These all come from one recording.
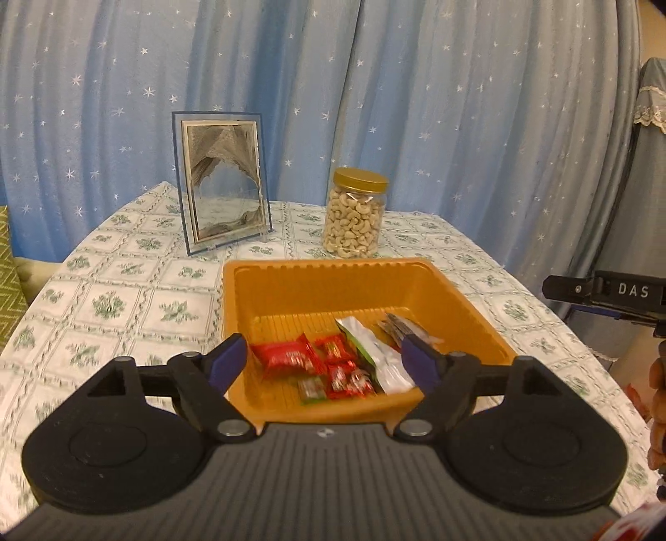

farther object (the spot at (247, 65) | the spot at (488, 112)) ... The spot at (488, 112).
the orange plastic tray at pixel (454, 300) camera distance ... 0.35 m.
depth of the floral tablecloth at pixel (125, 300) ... 0.34 m.
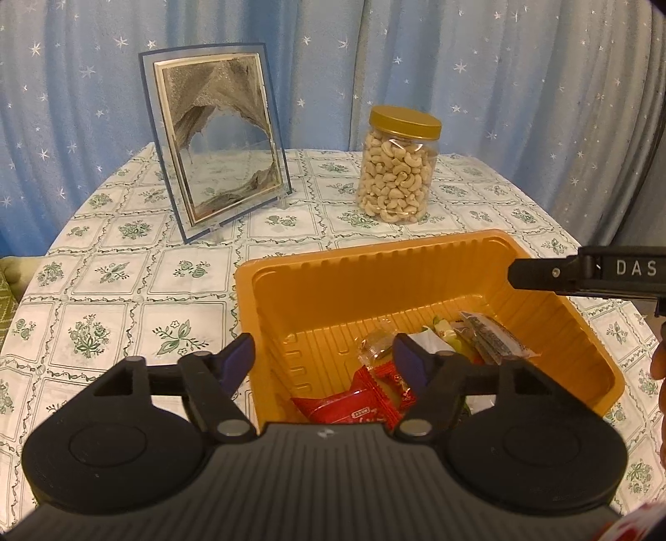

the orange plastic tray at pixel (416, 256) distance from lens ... 0.26 m.
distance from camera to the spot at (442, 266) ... 0.27 m.
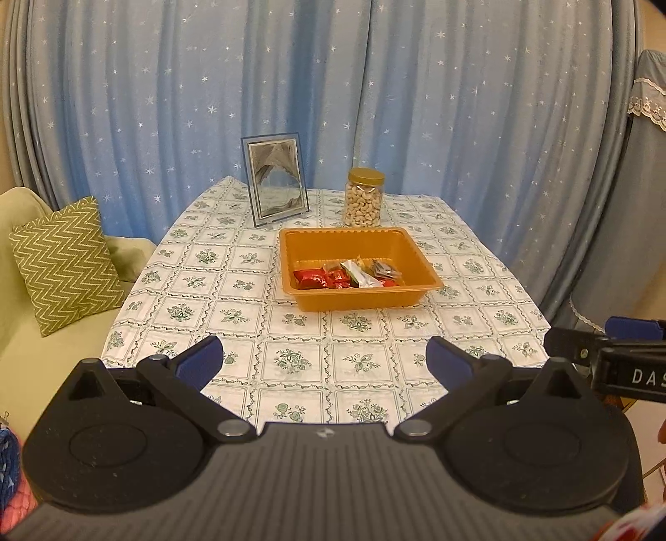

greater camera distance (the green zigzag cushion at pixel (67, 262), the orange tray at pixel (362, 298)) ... The green zigzag cushion.
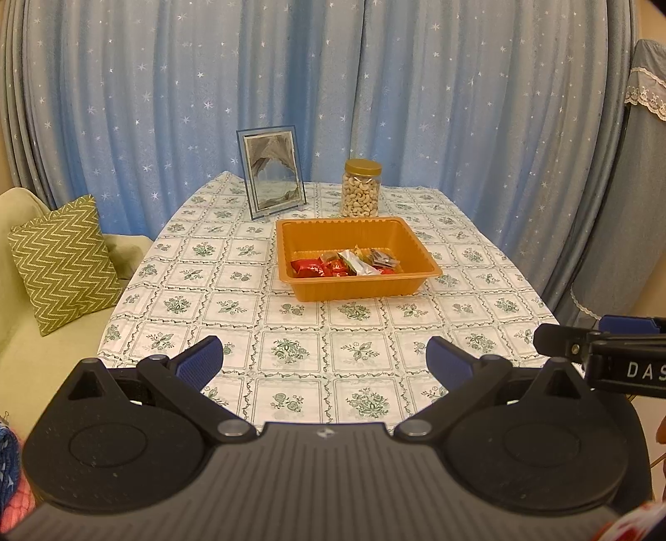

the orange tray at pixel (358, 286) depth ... 0.50 m.
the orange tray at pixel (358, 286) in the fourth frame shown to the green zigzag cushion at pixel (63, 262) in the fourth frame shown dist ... 0.94 m.
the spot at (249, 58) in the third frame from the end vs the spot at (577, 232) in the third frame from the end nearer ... The spot at (249, 58) in the third frame from the end.
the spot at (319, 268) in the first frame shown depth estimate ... 0.37 m.
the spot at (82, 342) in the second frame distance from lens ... 0.22 m.
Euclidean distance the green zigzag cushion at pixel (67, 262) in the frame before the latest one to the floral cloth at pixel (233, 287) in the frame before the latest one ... 0.71 m.
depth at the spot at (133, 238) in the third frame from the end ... 0.33 m.
